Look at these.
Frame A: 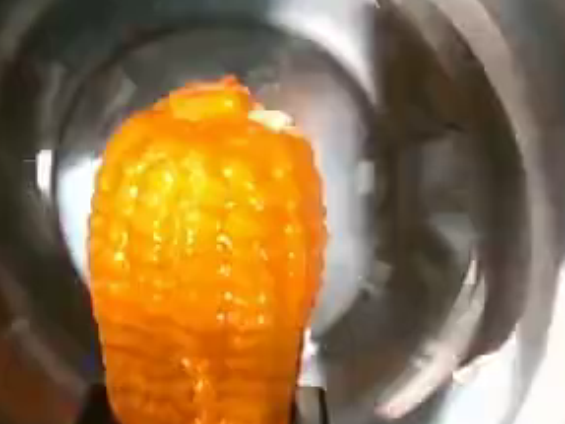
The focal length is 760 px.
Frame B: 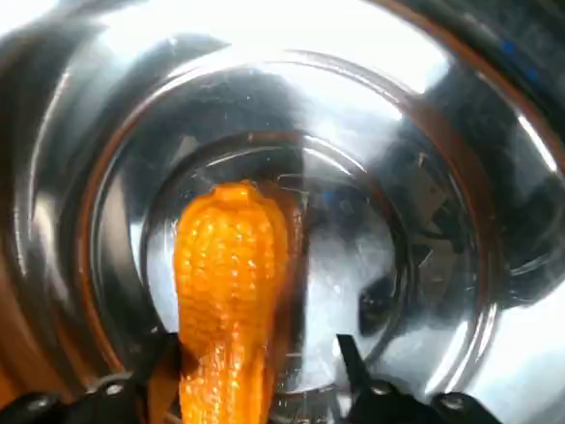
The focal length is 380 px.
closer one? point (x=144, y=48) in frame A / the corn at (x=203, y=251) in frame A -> corn at (x=203, y=251) in frame A
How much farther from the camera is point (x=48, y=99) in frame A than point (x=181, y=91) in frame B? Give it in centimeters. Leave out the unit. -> 9.9
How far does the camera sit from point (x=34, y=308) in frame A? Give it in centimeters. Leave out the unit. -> 28.5
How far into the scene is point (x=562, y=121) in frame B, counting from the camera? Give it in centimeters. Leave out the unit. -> 13.9
